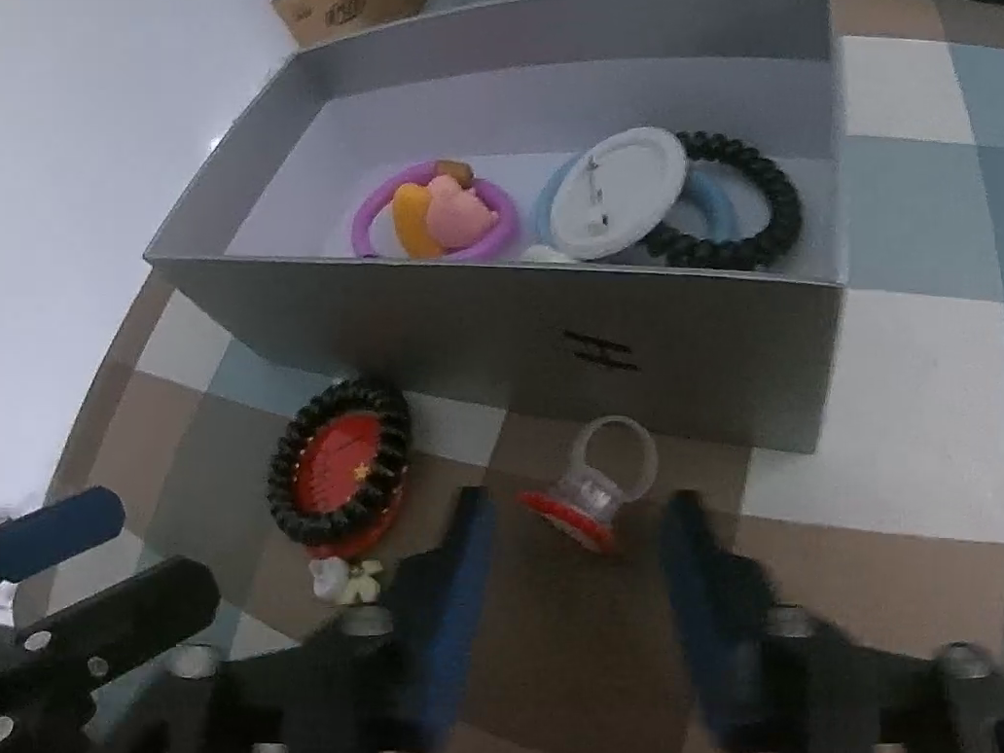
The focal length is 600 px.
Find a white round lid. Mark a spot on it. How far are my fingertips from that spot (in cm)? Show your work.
Where the fingertips would meet: at (587, 515), depth ≈ 12.9 cm
White round lid: at (622, 185), depth ≈ 15.2 cm
Ahead = object depth − fingertip depth = 15.2 − 12.9 = 2.3 cm
Right of the fingertips ≈ 0.9 cm
Down from the fingertips ≈ -7.9 cm
Straight-line distance = √(ahead² + right² + down²) = √(2.3² + 0.9² + (-7.9)²) = 8.3 cm
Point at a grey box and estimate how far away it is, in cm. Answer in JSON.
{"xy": [519, 85], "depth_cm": 17.6}
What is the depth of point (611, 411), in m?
0.134
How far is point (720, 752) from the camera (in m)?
0.099
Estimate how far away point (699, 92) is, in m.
0.159
